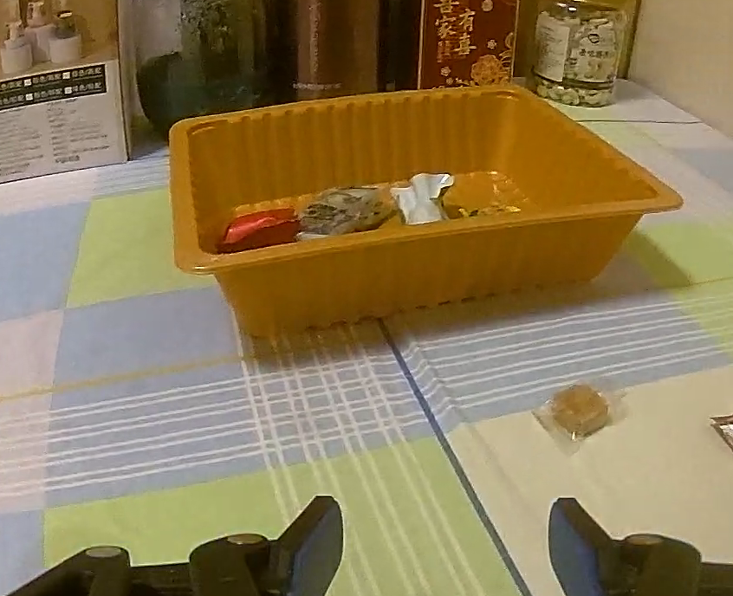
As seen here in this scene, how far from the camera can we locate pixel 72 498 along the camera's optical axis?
247 millimetres

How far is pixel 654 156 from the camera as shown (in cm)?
56.0

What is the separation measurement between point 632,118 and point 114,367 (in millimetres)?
582

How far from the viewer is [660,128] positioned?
628 millimetres

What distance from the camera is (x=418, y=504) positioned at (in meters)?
0.251

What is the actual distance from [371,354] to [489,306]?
0.078 meters

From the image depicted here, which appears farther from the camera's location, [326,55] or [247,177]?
[326,55]

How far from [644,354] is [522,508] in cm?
12.8

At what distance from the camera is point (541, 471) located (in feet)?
0.860

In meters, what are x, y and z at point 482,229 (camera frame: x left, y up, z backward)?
(-0.055, 0.033, -0.308)

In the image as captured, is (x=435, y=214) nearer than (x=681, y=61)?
Yes

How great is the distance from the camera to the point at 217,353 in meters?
0.329

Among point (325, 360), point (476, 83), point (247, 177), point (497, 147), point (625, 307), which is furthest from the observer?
point (476, 83)

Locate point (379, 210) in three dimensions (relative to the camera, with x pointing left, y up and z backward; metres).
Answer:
(-0.008, 0.057, -0.418)

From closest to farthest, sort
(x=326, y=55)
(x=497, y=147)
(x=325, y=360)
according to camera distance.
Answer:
(x=325, y=360), (x=497, y=147), (x=326, y=55)

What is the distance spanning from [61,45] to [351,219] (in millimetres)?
298

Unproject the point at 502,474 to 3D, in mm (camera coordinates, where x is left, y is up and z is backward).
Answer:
(-57, -74, -263)

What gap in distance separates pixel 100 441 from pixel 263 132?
0.841ft

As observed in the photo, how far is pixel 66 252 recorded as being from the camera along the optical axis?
16.19 inches

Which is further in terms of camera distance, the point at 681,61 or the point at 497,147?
the point at 681,61

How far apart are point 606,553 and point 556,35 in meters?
0.655

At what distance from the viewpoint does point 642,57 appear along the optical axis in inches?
29.57

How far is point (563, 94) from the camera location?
0.665 m
